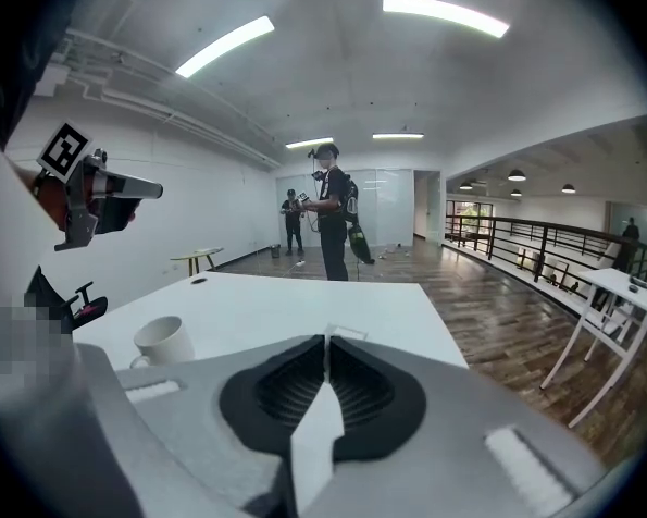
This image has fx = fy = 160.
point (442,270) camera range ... 92.7 in
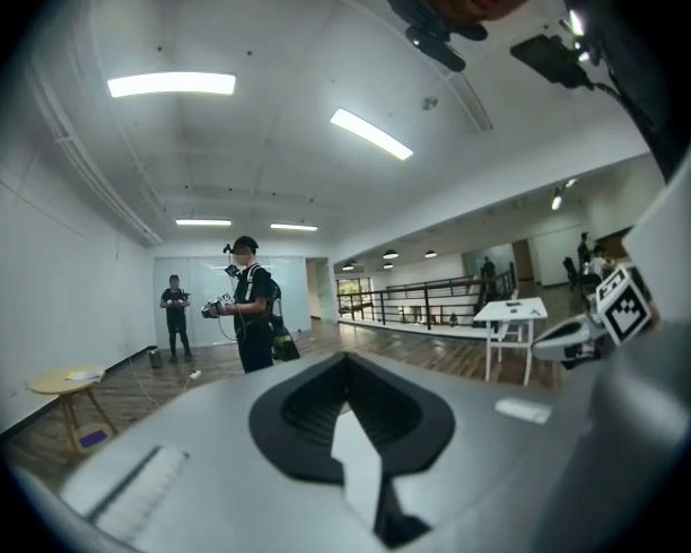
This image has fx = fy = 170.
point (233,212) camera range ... 144.6 in
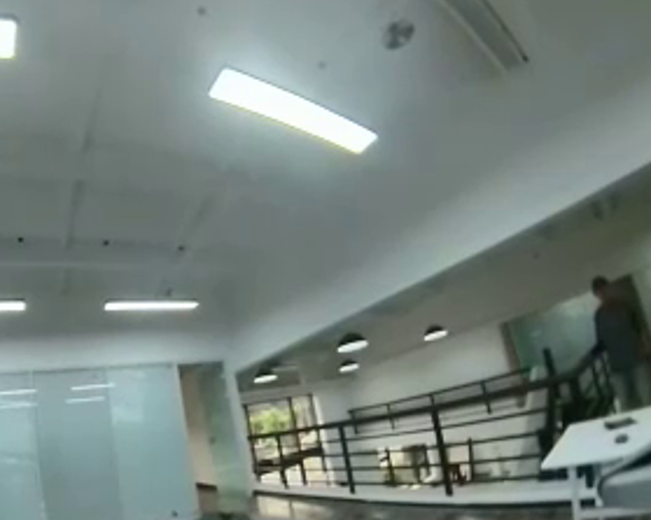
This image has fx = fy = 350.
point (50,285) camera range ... 140.3 in
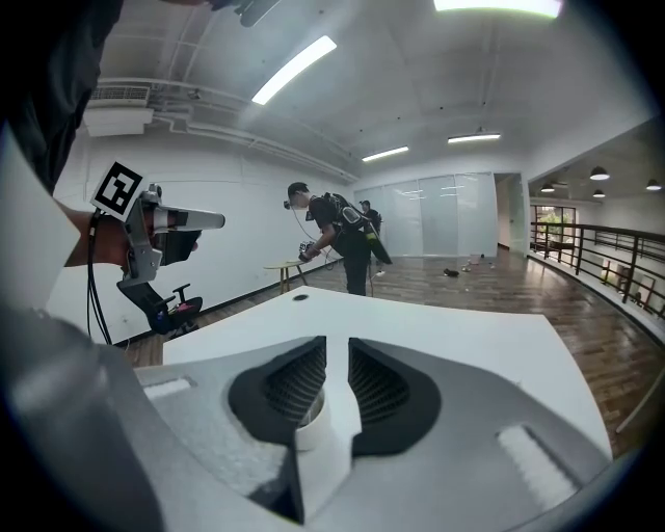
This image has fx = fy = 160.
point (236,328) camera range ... 14.6 in
